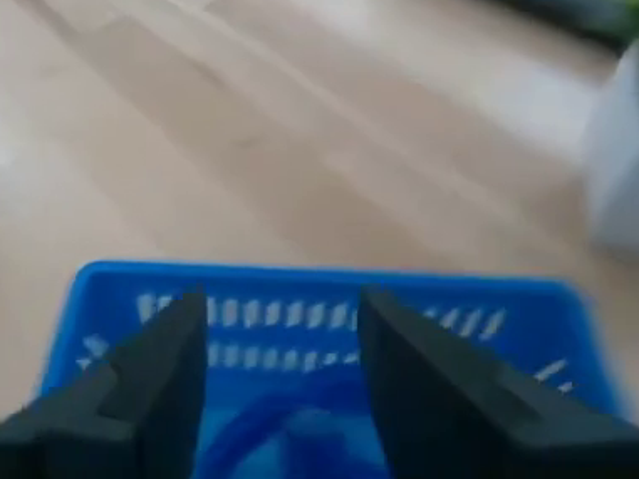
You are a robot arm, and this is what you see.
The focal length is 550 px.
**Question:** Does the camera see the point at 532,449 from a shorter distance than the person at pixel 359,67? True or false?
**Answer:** This photo doesn't show any person.

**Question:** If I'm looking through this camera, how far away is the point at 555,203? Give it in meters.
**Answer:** Approximately 0.268 meters

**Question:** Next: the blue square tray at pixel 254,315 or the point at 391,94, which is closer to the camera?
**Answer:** The blue square tray at pixel 254,315

